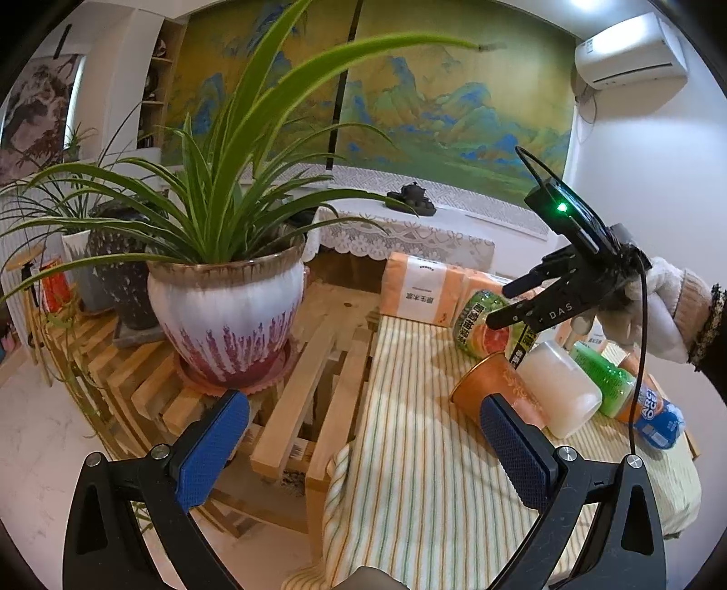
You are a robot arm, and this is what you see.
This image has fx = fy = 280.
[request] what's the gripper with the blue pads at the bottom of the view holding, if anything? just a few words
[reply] nothing, its jaws are open
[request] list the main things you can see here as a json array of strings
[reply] ["potted plants", "wooden slatted stand", "striped cloth", "orange-brown cup", "white container", "green container with a grapefruit picture", "green container", "orange and blue container", "orange packages", "black gripper device with a green light", "gloved hand", "lace cloth", "landscape painting", "air conditioner"]
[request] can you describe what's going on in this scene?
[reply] a gloved hand on the right is holding a black gripper device with a green light over a table covered in a striped cloth, where cups and other containers are lying around. on the left, leafy potted plants sit on a slatted wooden stand. behind it all there's a big green and gold landscape painting, with an air conditioner up on the wall.
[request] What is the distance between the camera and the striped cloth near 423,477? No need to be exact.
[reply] 8 inches
